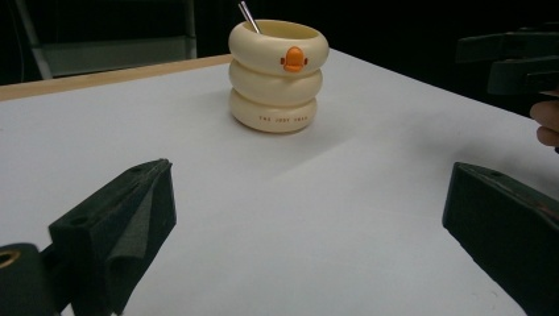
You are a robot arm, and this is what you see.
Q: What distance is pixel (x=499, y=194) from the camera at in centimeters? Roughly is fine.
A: 7
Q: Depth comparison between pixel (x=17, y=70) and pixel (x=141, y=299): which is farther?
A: pixel (x=17, y=70)
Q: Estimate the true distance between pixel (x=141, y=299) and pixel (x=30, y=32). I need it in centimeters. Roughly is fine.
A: 157
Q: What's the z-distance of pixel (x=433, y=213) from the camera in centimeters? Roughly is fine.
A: 24
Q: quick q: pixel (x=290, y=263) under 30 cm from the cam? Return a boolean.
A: True
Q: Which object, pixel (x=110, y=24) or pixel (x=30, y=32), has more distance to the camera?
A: pixel (x=110, y=24)
